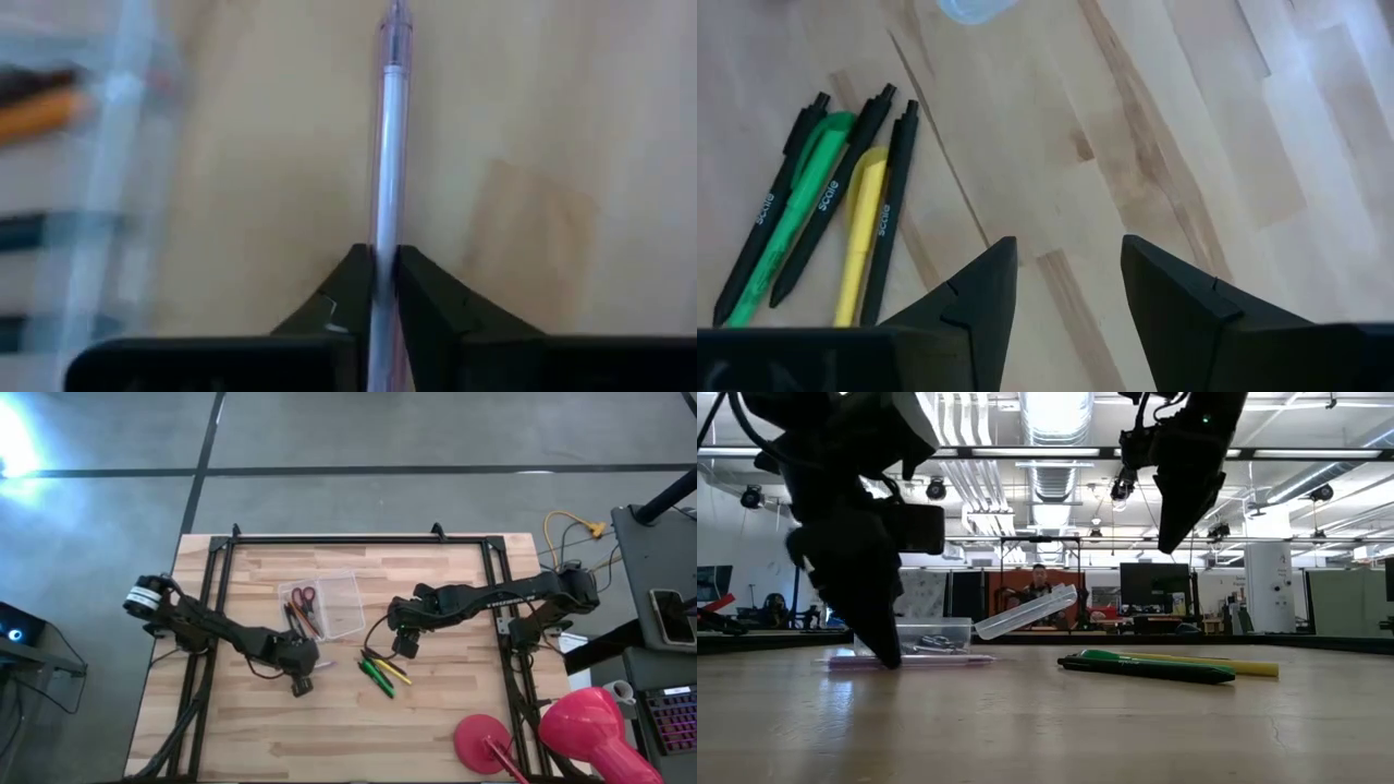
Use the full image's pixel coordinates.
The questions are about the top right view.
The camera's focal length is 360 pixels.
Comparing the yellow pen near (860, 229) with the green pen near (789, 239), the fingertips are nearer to the yellow pen.
